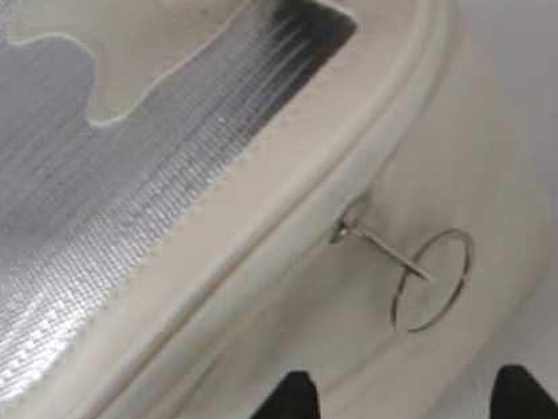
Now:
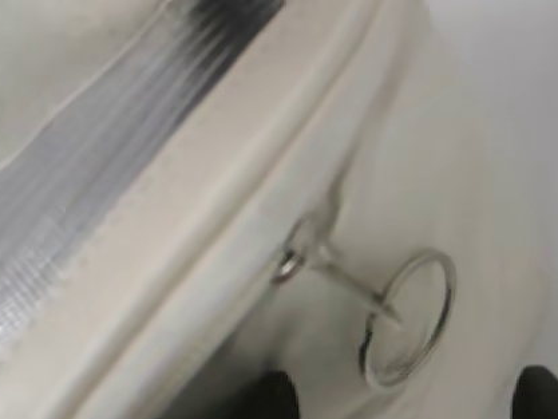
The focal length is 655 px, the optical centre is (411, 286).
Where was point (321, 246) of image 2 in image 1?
[369, 219]
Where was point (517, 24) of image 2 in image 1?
[546, 19]
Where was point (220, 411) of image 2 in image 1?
on the gripper
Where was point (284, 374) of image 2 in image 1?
on the gripper
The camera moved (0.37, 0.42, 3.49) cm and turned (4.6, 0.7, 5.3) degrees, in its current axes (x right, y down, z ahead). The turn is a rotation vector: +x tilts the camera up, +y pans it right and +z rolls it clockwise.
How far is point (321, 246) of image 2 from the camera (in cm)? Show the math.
Match in image 1: (369, 219)
Lens distortion: small
Corrected for the turn = (369, 219) rotated by (-4.6, -0.7, -5.3) degrees = (358, 276)
Parallax in x = 358 - 321 = 37 px
Pixels from centre = 358 - 411 = -53 px
Depth = (focal length · move right - pixels from centre · move ahead) / parallax = (655 · 0.37 - (-53) · 3.49) / 37 = (242.35 - (-184.97)) / 37 = 427.32 / 37 = 11.5 cm
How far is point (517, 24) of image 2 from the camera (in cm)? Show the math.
Match in image 1: (546, 19)
Lens distortion: small
Corrected for the turn = (546, 19) rotated by (-4.6, -0.7, -5.3) degrees = (512, 68)
Parallax in y = 68 - 24 = 44 px
Pixels from centre = 68 - 286 = -218 px
Depth = (focal length · move down - pixels from centre · move ahead) / parallax = (655 · 0.42 - (-218) · 3.49) / 44 = (275.1 - (-760.82)) / 44 = 1035.92 / 44 = 23.5 cm
